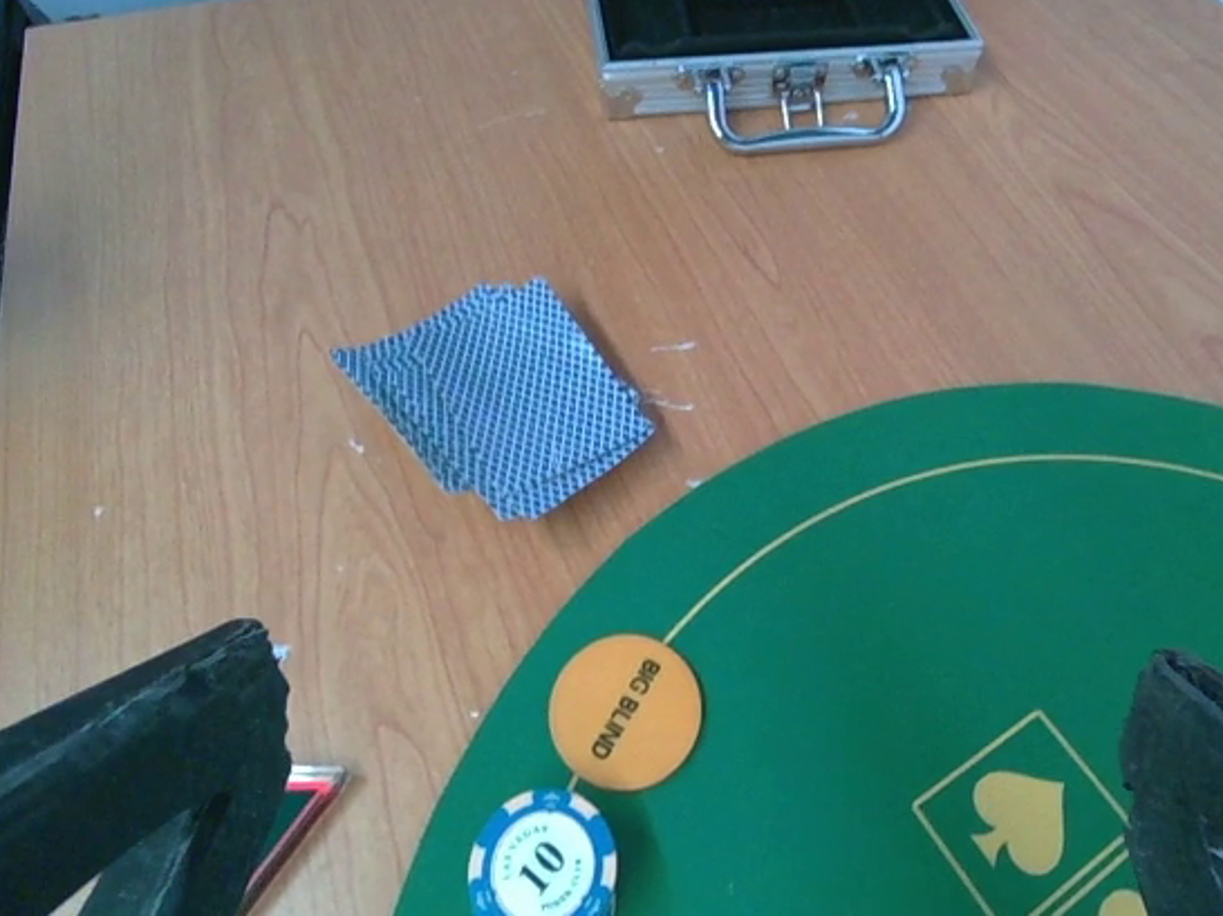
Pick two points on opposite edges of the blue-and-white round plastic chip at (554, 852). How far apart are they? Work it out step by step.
Physical size: about 3.9 cm
Edges: (471, 852), (614, 852)
Size in the image = 614 - 471 = 143 px
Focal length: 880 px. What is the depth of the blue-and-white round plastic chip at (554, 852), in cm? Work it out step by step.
Distance from the camera = focal length * physical size / size in the image = 880 * 3.9 / 143 = 24.0 cm
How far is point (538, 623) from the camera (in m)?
0.304
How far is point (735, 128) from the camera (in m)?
0.465
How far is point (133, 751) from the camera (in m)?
0.072
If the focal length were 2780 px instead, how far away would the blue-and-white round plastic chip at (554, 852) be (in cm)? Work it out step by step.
Distance from the camera = focal length * physical size / size in the image = 2780 * 3.9 / 143 = 75.8 cm
